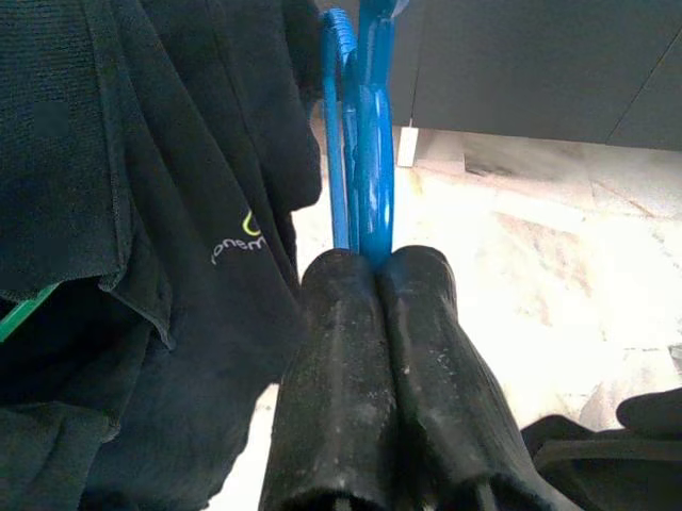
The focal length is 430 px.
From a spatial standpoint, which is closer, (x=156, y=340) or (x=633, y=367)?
(x=156, y=340)

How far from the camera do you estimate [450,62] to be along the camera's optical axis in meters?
0.696

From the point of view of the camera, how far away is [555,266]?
907 mm

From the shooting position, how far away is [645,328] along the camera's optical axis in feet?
2.735

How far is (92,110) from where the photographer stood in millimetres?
124

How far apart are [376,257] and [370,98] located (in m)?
0.034

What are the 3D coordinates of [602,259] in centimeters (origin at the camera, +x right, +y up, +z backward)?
(56.1, 0.1, -91.4)

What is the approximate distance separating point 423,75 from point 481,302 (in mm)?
449

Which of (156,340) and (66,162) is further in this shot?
(156,340)

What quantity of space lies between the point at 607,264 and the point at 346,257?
0.995m

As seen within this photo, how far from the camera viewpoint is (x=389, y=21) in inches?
3.35

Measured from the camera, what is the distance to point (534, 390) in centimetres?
77.5

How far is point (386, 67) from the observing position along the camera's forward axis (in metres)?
0.091

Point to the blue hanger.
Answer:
(362, 159)

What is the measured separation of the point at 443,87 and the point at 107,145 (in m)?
0.711

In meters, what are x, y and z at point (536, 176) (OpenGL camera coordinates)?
(0.474, 0.202, -1.033)

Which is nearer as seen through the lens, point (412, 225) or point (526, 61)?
point (526, 61)

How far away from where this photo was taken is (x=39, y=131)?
0.116 m
